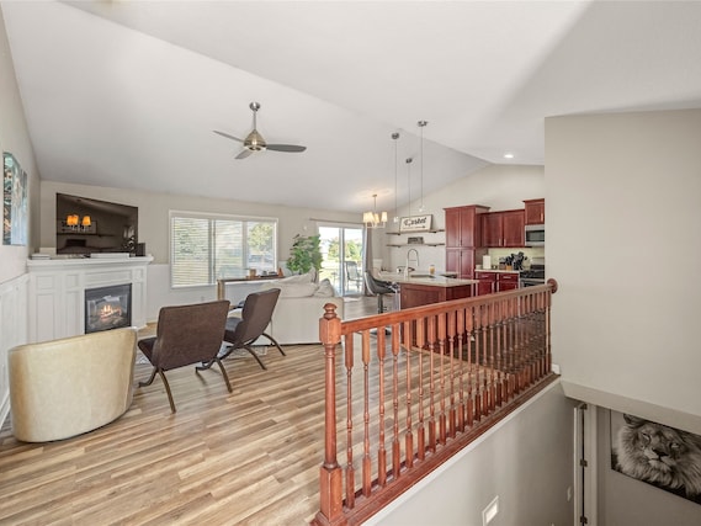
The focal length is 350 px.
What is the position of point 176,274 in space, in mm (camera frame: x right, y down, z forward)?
(-3420, 215, 6780)

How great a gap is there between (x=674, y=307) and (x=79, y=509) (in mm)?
4412

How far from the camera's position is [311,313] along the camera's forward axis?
4.62 meters

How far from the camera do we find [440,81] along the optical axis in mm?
2852

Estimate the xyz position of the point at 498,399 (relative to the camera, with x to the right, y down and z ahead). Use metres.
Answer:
(1.21, 1.12, 2.85)

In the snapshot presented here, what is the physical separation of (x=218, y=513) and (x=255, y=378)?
1.75 metres

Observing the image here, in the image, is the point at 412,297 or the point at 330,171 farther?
the point at 330,171

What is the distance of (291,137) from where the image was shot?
544 centimetres

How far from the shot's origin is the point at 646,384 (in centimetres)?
319

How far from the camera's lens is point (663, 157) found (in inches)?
118

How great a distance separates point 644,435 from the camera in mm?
4171

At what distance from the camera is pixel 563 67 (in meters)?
2.53

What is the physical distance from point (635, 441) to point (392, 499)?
409 cm

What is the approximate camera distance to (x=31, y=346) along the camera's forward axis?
2.15m

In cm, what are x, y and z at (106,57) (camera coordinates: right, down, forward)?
(-238, -200, 335)

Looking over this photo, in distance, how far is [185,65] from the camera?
3664mm

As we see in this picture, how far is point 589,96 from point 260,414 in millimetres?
3763

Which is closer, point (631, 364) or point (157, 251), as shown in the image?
point (631, 364)

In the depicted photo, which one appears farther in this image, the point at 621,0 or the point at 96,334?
the point at 96,334

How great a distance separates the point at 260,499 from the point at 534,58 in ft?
10.7

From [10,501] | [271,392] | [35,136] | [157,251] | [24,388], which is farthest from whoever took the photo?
[157,251]

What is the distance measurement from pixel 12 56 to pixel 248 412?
383 cm

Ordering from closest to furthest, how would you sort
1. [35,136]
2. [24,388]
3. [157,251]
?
[24,388] → [35,136] → [157,251]
